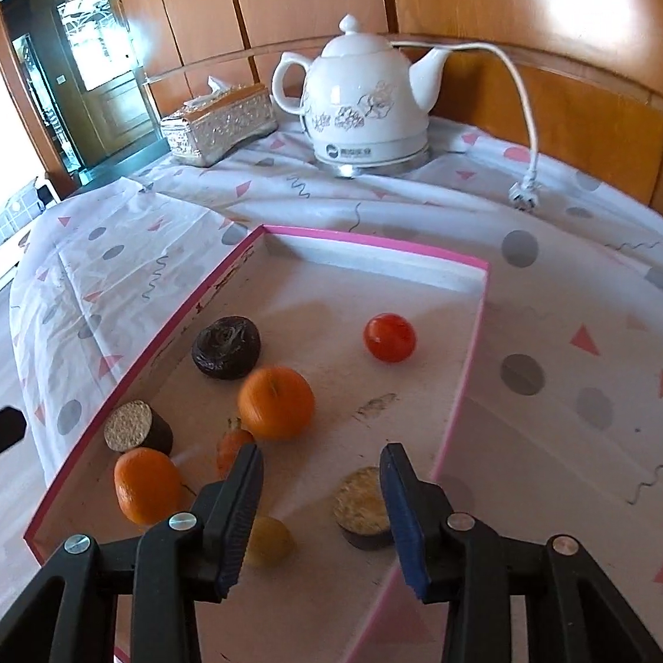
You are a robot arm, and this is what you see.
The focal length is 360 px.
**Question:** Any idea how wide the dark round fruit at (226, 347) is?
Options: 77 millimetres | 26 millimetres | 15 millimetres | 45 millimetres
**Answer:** 45 millimetres

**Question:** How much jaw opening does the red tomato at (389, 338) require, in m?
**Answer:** 0.032 metres

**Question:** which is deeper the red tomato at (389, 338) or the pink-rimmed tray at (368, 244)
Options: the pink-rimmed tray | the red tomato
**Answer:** the pink-rimmed tray

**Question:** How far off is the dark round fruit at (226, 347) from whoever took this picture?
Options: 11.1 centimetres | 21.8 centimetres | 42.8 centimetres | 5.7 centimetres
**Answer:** 21.8 centimetres

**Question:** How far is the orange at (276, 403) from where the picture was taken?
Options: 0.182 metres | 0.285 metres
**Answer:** 0.182 metres

